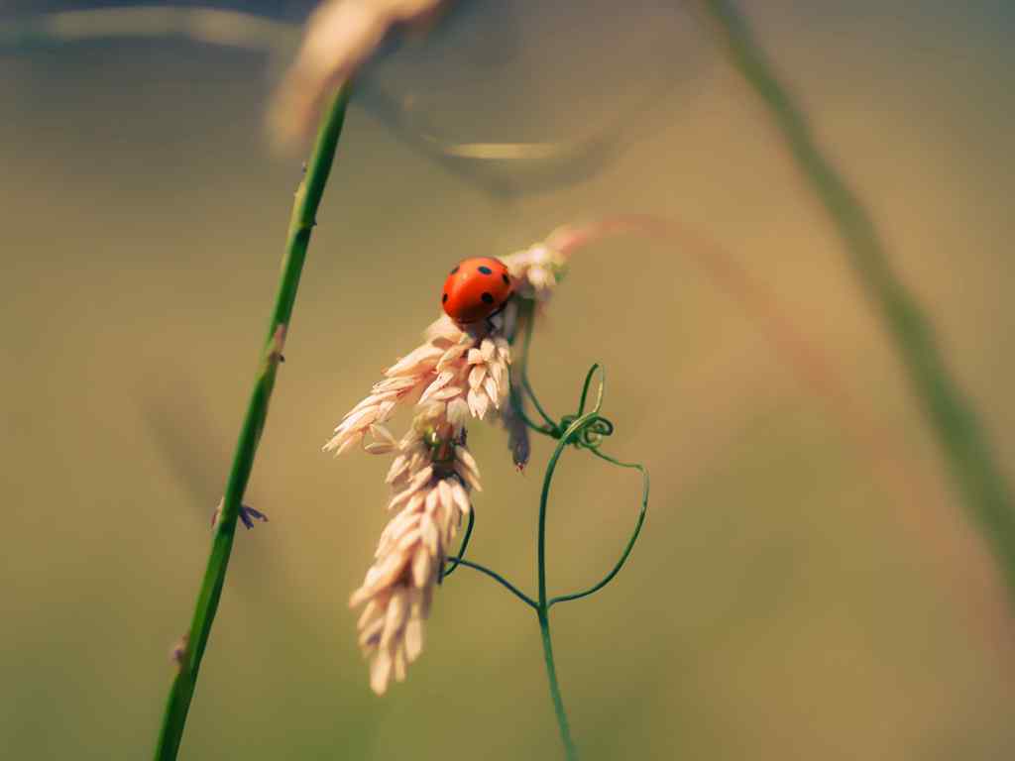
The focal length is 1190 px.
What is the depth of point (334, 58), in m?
0.09
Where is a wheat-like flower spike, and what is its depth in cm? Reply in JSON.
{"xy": [433, 461], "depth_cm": 8.9}
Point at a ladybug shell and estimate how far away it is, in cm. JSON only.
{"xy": [476, 289], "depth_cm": 10.4}
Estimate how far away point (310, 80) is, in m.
0.09
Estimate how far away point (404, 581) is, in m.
0.08
